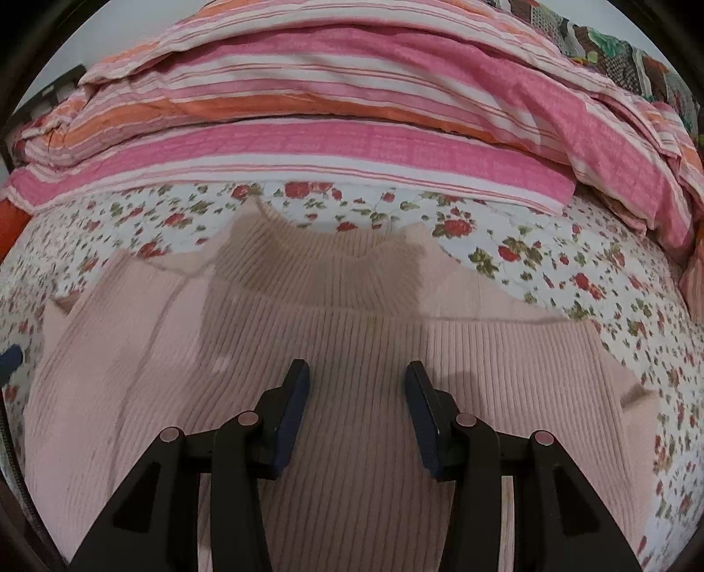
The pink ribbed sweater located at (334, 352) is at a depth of 0.12 m.
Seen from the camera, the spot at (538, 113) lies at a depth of 0.17 m.
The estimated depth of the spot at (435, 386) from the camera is 0.12 m.
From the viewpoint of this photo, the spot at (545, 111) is 0.16 m away.
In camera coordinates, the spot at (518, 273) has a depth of 0.17 m.
